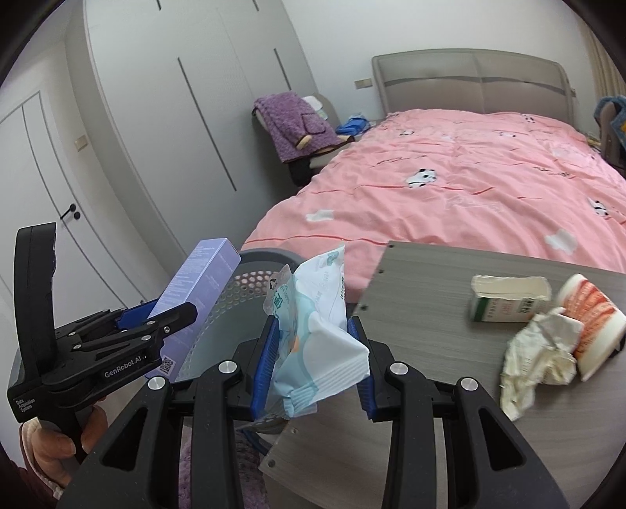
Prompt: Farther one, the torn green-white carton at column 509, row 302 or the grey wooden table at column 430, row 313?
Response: grey wooden table

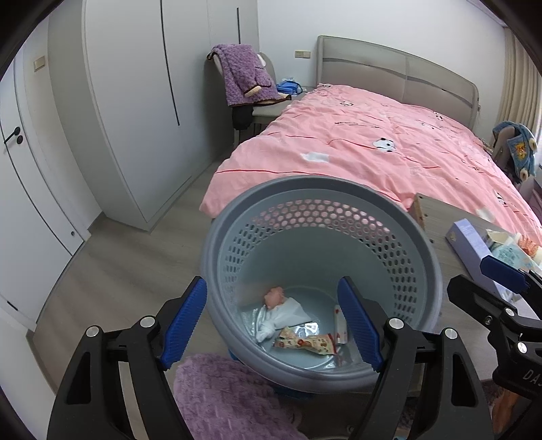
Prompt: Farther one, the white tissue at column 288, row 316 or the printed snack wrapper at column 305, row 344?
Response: white tissue

